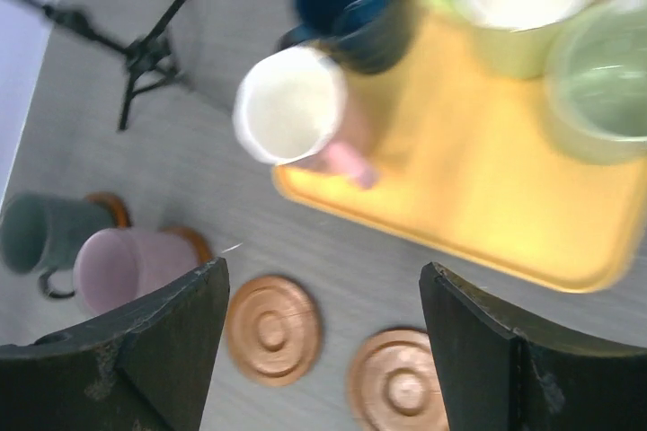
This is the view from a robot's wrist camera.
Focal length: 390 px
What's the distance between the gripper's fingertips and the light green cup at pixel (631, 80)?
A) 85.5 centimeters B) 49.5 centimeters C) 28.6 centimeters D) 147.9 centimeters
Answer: C)
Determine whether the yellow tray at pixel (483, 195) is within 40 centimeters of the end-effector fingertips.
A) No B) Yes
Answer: B)
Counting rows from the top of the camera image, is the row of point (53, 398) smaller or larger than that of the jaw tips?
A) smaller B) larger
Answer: B)
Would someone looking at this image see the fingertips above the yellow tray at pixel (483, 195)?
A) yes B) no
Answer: B)
